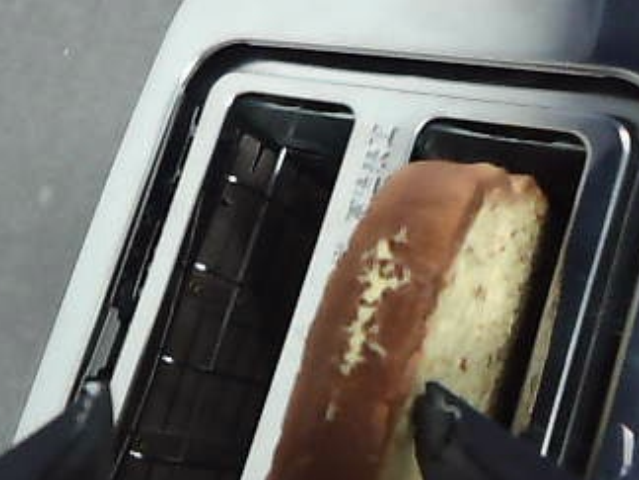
how far away is the surface at column 174, row 342 from the camera in this shot
Roughly is fine.
=> About 9 inches
What's the distance from my viewpoint to the surface at column 255, row 281? Roughly is fine.
=> About 10 inches
Which lies at the greater depth: the surface at column 350, row 328 or the surface at column 626, row 105?
=> The surface at column 626, row 105
What depth does the camera see the surface at column 180, row 324 at? Roughly is fine.
=> About 9 inches
Find the distance between the surface at column 604, row 157 and the camera. Roughly is fine.
=> About 7 inches
Work out how far the surface at column 87, row 206 is from the camera's viewpoint. Roughly is fine.
=> About 19 inches
Measure how far the surface at column 255, row 281 and the surface at column 174, row 342 are from each other. Roughly is fine.
=> About 1 inch
